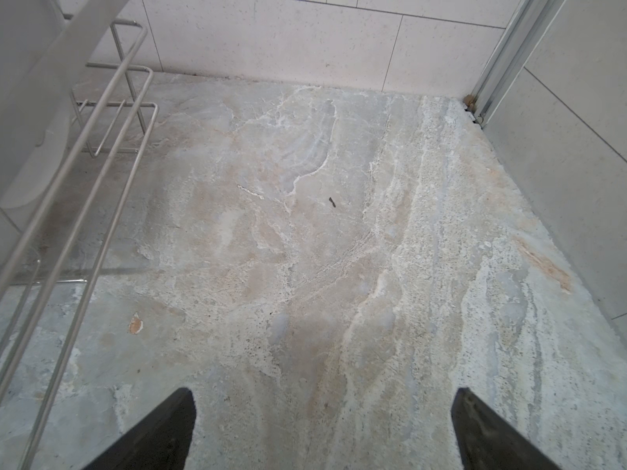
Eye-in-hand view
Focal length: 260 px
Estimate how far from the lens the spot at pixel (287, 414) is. 139 mm.
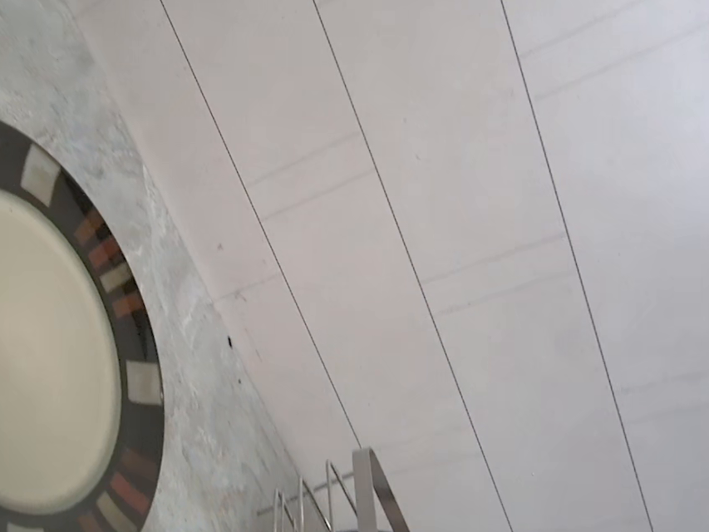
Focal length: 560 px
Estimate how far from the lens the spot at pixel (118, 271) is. 341 mm.
